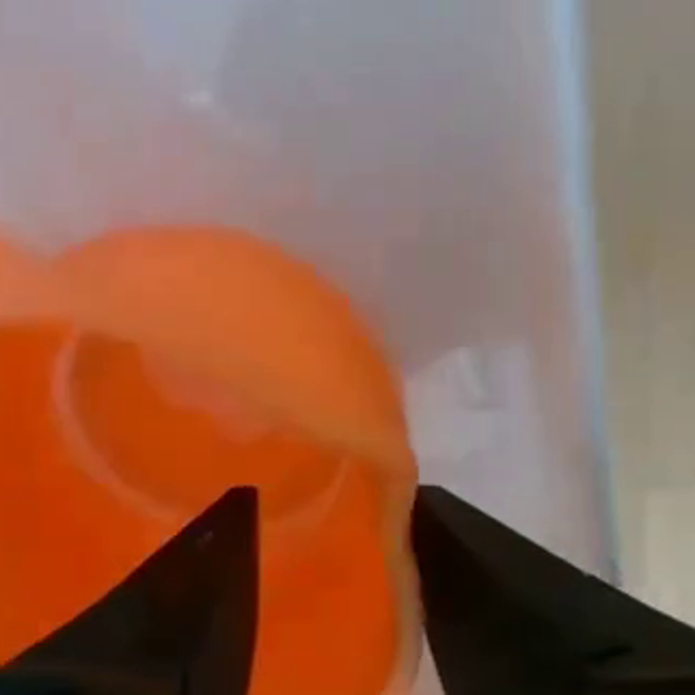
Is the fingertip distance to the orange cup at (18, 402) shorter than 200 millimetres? Yes.
